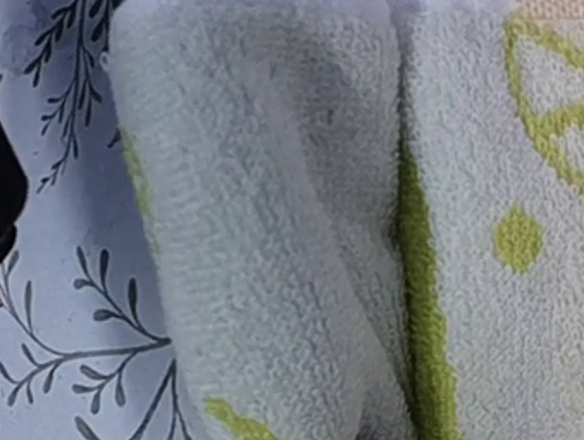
Distance (the spot at pixel <576, 301>, the spot at pixel <105, 45>) (mm):
123
closer to camera (the spot at pixel <352, 42> vs the spot at pixel <55, 218>):
spot at pixel <352, 42>
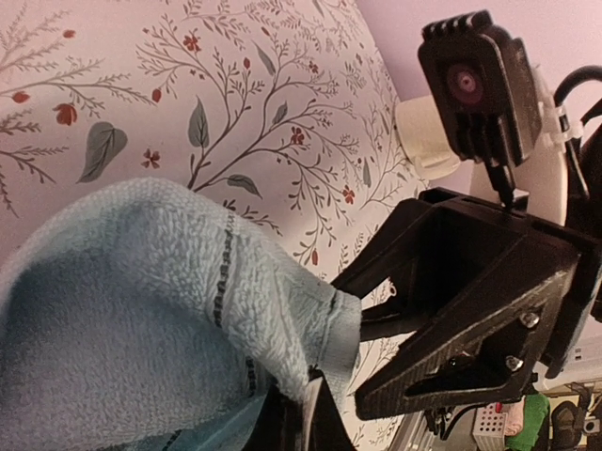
Distance (the spot at pixel <531, 21>, the spot at pixel <207, 119>) (mm):
497
closer to camera (the spot at pixel <207, 119> vs the spot at pixel <98, 161>):
spot at pixel <98, 161>
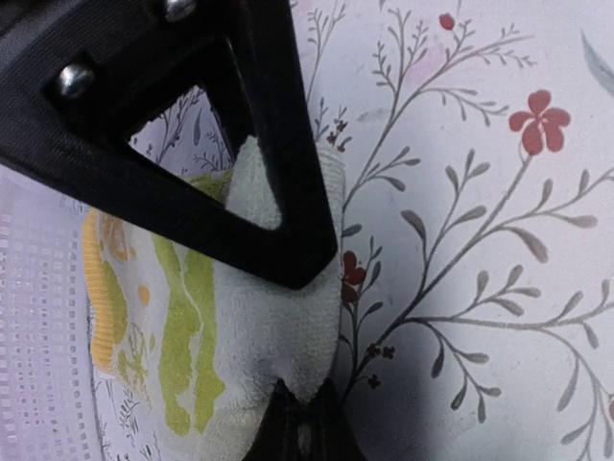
Distance (the spot at pixel <190, 147>, the spot at pixel <133, 279>) (mm):
77
closer to camera (the spot at pixel <352, 178> vs the spot at pixel <219, 27>):
spot at pixel <219, 27>
